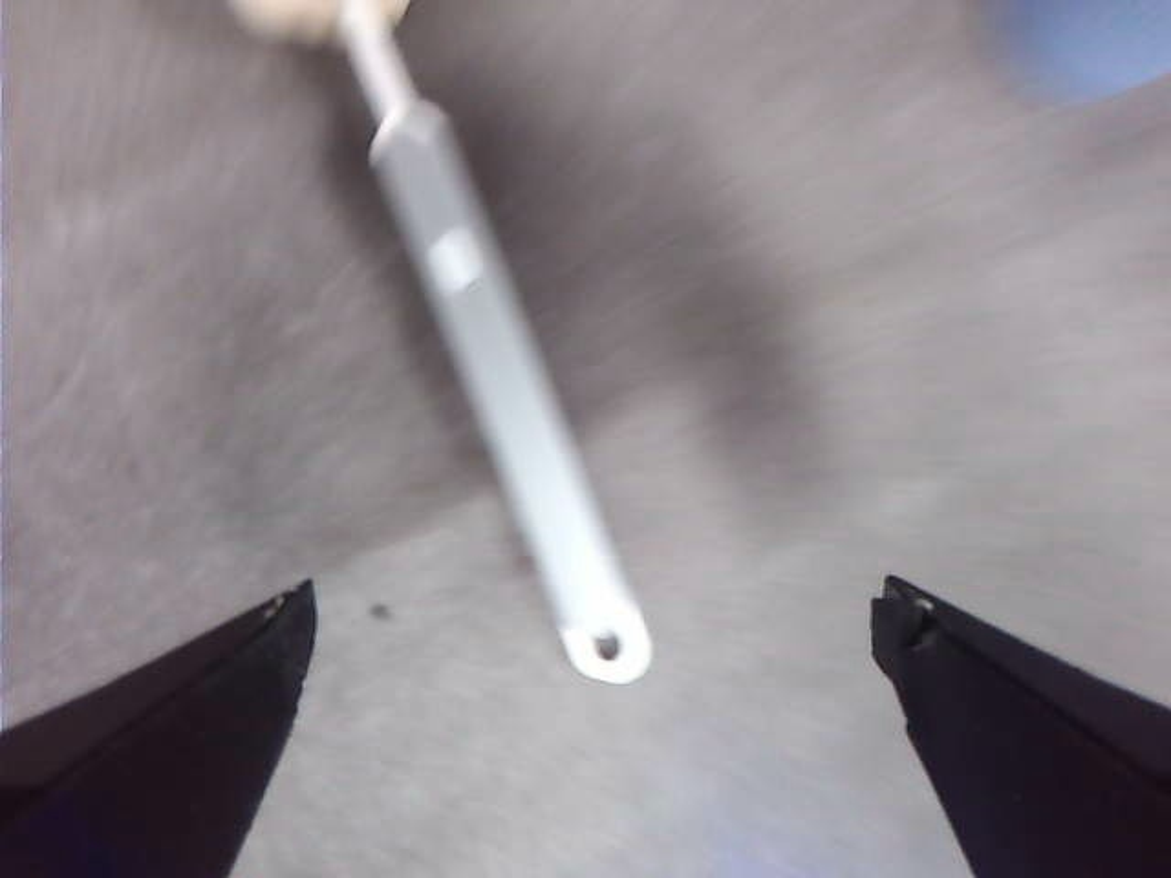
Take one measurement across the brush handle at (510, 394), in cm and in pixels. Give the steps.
Physical size ≈ 2.3 cm
Endpoints: (474, 409), (547, 380)
Size in the image = √((547 − 474)² + (409 − 380)²) = 79 px
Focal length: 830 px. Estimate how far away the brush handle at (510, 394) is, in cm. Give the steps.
Distance from the camera = focal length × physical size / size in the image = 830 × 2.3 / 79 = 24.2 cm
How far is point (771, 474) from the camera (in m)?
0.254
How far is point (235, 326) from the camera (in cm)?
24.6
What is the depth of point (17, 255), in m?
0.244
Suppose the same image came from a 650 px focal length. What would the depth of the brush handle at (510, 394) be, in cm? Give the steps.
Distance from the camera = focal length × physical size / size in the image = 650 × 2.3 / 79 = 18.9 cm
